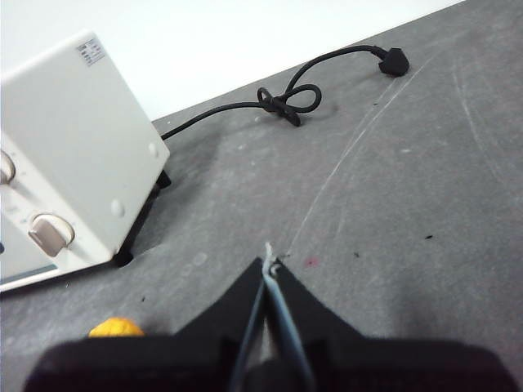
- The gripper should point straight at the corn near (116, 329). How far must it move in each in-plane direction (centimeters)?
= left 10.8; down 11.4
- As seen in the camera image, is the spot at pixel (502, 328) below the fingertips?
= yes
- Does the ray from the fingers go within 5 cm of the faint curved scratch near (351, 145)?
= no
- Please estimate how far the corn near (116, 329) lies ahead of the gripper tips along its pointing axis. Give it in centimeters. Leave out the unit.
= 9.8
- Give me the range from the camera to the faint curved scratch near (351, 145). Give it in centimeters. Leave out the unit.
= 40.3
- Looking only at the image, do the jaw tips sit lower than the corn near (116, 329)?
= no
